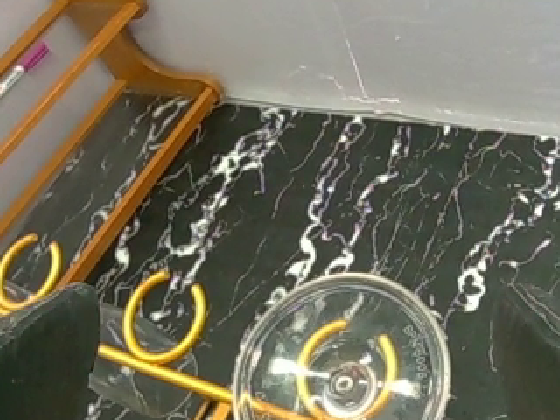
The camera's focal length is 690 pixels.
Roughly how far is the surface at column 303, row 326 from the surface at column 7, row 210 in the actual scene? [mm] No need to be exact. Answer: The 3D distance between the surface at column 303, row 326 and the surface at column 7, row 210 comes to 706 mm.
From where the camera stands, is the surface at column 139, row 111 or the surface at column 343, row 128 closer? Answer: The surface at column 139, row 111 and the surface at column 343, row 128 differ in depth, and the closer of them is the surface at column 343, row 128.
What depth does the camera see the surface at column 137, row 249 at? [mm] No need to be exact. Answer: The distance between the lens and the surface at column 137, row 249 is 774 mm.
